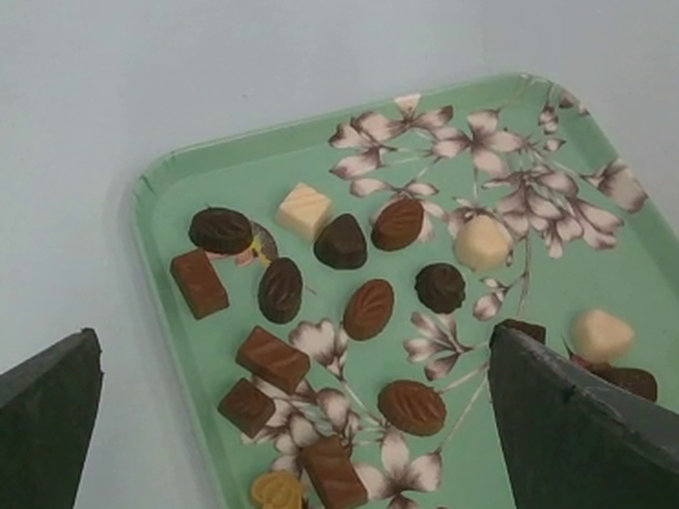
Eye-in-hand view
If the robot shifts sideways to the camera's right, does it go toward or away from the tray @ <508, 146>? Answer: toward
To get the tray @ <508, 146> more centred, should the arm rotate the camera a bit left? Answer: no
